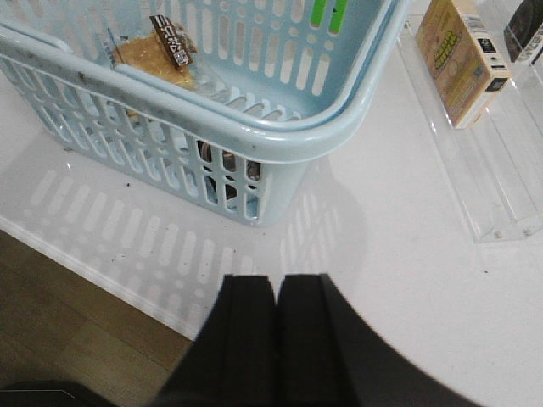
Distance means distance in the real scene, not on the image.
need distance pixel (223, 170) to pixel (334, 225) Approximately 15.4 centimeters
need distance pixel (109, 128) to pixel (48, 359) Approximately 94.2 centimeters
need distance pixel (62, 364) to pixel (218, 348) Approximately 114.9 centimeters
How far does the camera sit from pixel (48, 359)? Approximately 104.3 centimeters
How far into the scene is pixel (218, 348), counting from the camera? Approximately 8.3 centimeters
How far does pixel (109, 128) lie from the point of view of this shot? Approximately 33.6 centimeters
